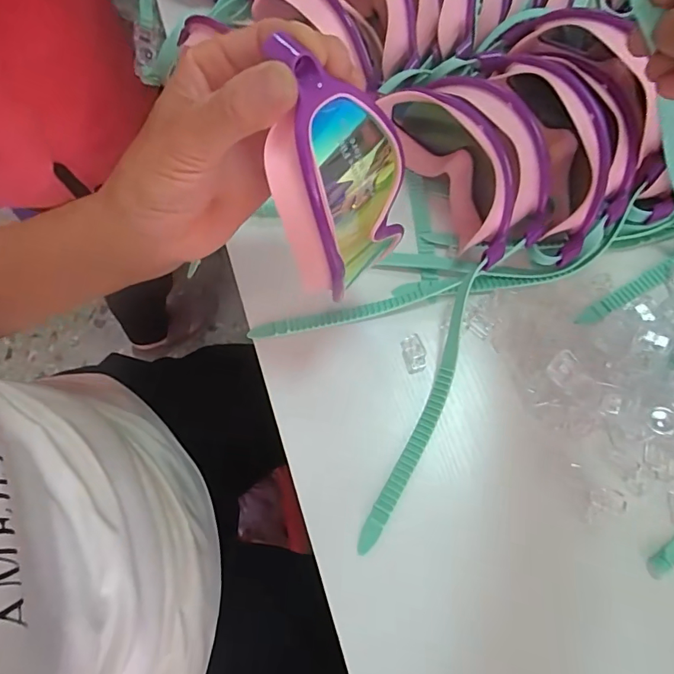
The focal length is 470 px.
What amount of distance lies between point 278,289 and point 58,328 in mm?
954

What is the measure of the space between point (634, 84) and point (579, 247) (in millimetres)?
109

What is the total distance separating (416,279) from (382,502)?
0.157 meters

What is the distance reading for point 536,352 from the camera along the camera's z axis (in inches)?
12.30

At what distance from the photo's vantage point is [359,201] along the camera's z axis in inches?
9.74

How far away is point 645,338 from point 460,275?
0.128m

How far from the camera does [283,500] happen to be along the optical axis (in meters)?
0.603

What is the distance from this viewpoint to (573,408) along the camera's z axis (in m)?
0.300

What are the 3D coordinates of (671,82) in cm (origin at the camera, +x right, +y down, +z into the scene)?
(16.2, -12.4, 22.8)

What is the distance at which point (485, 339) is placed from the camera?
12.76 inches

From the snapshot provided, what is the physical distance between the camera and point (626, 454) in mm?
290

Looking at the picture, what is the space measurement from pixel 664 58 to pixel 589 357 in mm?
169

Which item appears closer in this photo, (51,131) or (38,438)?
(38,438)

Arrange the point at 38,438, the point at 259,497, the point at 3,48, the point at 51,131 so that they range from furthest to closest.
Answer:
1. the point at 259,497
2. the point at 51,131
3. the point at 3,48
4. the point at 38,438

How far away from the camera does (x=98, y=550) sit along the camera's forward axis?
296 mm

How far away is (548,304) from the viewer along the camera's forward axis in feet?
1.079

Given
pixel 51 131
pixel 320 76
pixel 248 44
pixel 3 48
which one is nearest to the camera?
pixel 320 76

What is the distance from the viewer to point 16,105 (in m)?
0.432

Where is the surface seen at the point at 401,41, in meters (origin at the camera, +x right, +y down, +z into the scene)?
(0.050, -0.227, 0.360)

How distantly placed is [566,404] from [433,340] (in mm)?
93

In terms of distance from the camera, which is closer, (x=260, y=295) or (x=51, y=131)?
(x=260, y=295)

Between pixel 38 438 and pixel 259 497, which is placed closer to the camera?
pixel 38 438

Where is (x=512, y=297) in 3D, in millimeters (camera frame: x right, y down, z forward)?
(124, -28, 332)
